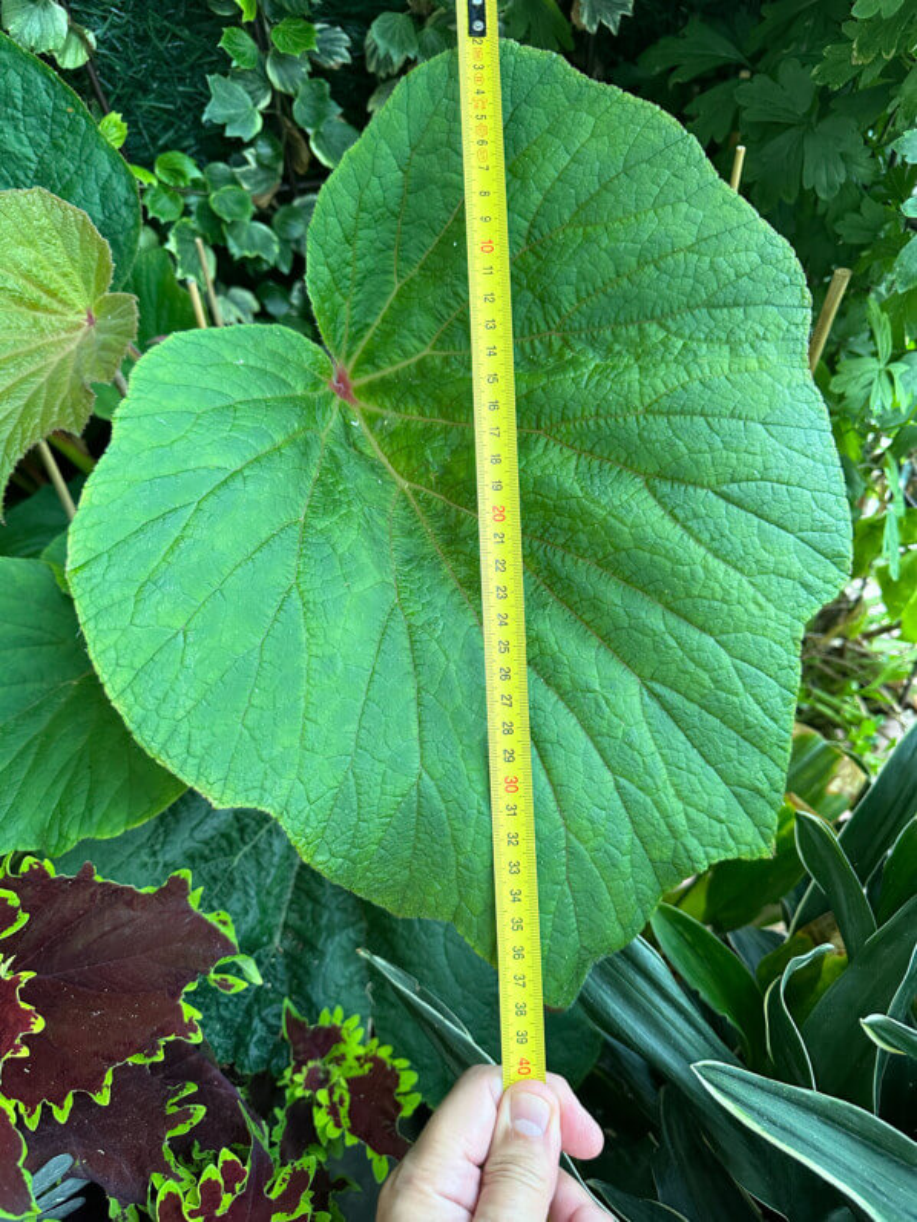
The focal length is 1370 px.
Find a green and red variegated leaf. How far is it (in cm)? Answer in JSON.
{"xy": [118, 1133], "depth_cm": 53.2}
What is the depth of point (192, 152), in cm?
76.0
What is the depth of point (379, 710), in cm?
53.0
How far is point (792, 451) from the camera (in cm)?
52.5
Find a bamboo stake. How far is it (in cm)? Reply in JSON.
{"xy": [827, 315], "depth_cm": 65.1}
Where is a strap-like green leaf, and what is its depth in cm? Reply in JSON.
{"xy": [713, 974], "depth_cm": 60.8}
